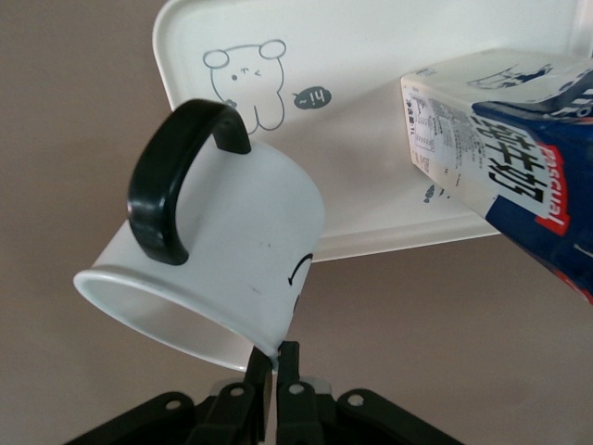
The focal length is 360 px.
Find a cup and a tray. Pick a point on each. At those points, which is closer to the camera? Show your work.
Cup: at (202, 271), depth ≈ 12.5 cm
Tray: at (309, 69), depth ≈ 26.0 cm
Compare the depths: 12.5 < 26.0
Closer: cup
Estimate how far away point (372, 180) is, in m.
0.304
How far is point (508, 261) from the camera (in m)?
0.351
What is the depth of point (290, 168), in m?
0.173
